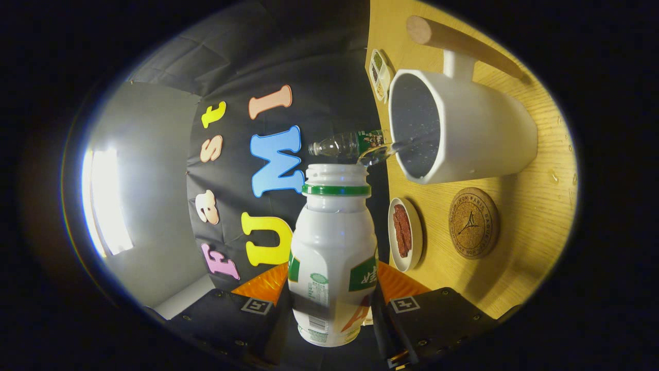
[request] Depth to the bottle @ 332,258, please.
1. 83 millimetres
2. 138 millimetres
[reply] 1
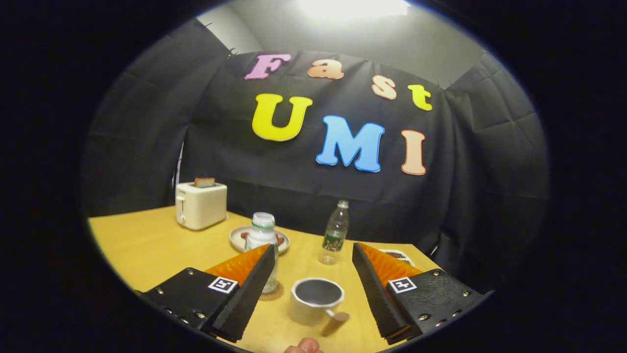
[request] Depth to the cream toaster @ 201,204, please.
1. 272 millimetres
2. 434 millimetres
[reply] 2
